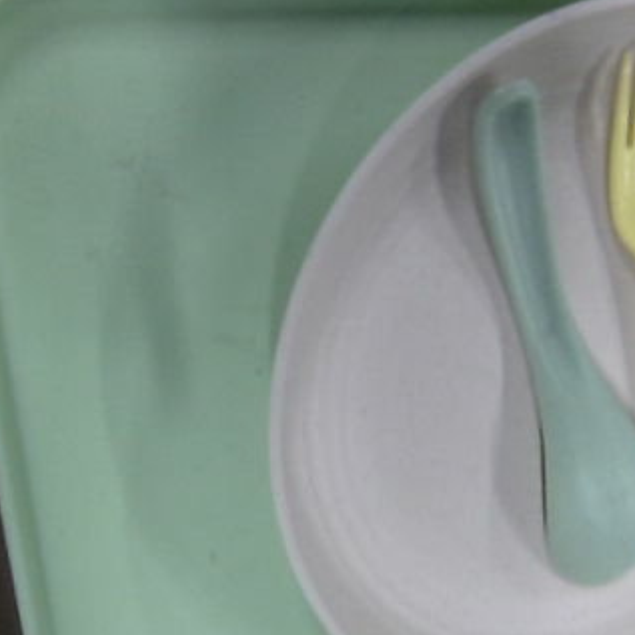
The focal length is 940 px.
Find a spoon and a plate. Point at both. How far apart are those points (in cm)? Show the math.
Spoon: at (619, 495), depth ≈ 28.0 cm
Plate: at (403, 405), depth ≈ 27.0 cm
Gap in the image plane ≈ 7.1 cm
Depth gap = 28.0 - 27.0 = 1.0 cm
Distance = √(gap in the image plane² + depth gap²) = √(7.1² + 1.0²) = 7.2 cm
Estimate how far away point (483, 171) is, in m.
0.25
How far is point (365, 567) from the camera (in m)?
0.27
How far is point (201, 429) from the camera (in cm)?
25.9
